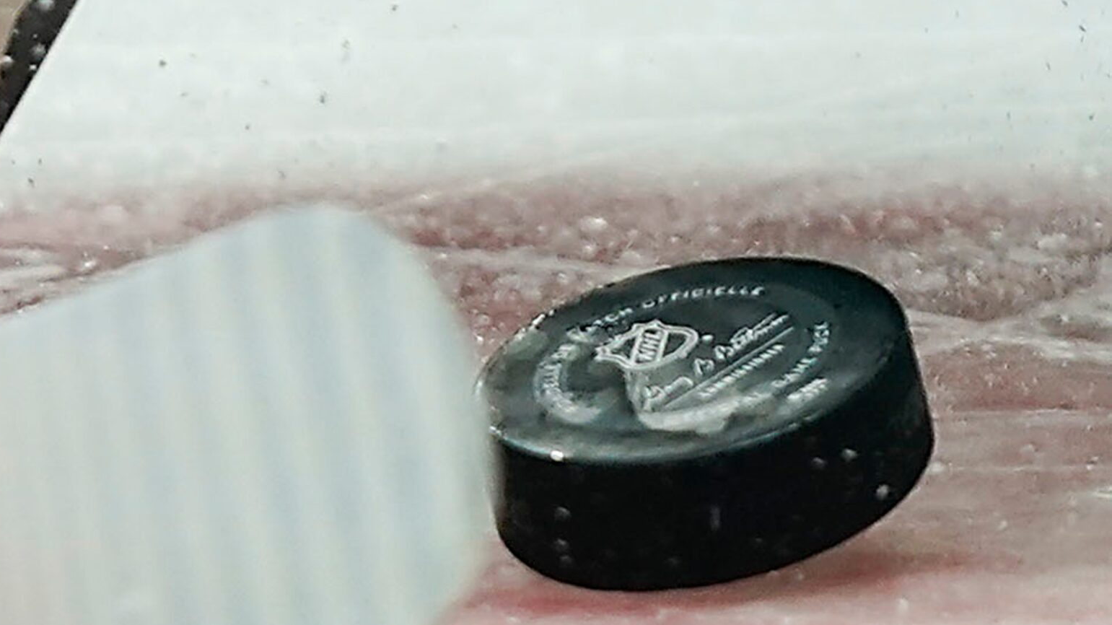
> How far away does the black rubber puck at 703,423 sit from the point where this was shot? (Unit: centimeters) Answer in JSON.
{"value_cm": 61.3}
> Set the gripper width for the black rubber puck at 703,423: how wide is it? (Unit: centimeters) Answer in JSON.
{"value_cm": 7.9}
